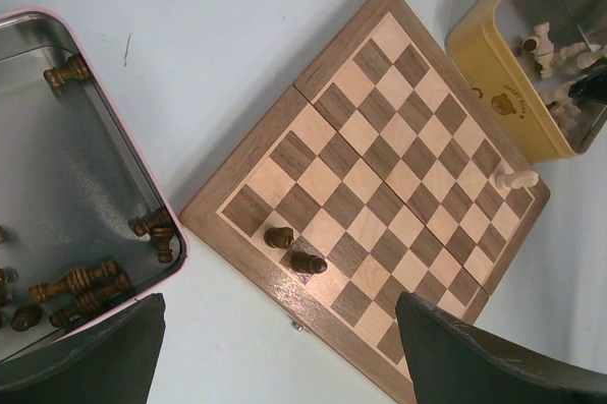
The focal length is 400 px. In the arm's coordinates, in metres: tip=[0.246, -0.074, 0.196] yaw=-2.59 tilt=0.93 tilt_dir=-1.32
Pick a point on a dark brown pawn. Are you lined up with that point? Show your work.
Dark brown pawn: at (80, 279)
Going straight down, the gripper lands at: (199, 267)
Gap right in the image: about -0.085 m
Gap up in the image: about -0.004 m
Image right, in the arm's axes = (cos(yaw), sin(yaw)) = (cos(-2.59), sin(-2.59)) = (-0.852, -0.524)
Image up, in the arm's axes = (-sin(yaw), cos(yaw)) = (0.524, -0.852)
Move = gap right * image right + gap up * image up = -0.085 * (-0.852, -0.524) + (-0.004) * (0.524, -0.852) = (0.070, 0.048) m
Goal = tip + move = (0.246, -0.074) + (0.070, 0.048) = (0.316, -0.026) m
Length of the move = sqrt(0.070^2 + 0.048^2) = 0.085 m
Lined up (within 0.02 m)? 0.085 >= 0.02, so no
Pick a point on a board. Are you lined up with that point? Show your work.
Board: at (377, 158)
Going straight down, the gripper lands at: (199, 267)
Gap right in the image: about 0.151 m
Gap up in the image: about 0.093 m
Image right, in the arm's axes = (cos(yaw), sin(yaw)) = (cos(-2.59), sin(-2.59)) = (-0.852, -0.524)
Image up, in the arm's axes = (-sin(yaw), cos(yaw)) = (0.524, -0.852)
Move = gap right * image right + gap up * image up = 0.151 * (-0.852, -0.524) + 0.093 * (0.524, -0.852) = (-0.080, -0.158) m
Goal = tip + move = (0.246, -0.074) + (-0.080, -0.158) = (0.166, -0.232) m
Length of the move = sqrt((-0.080)^2 + (-0.158)^2) = 0.177 m
Lined up (within 0.02 m)? 0.177 >= 0.02, so no
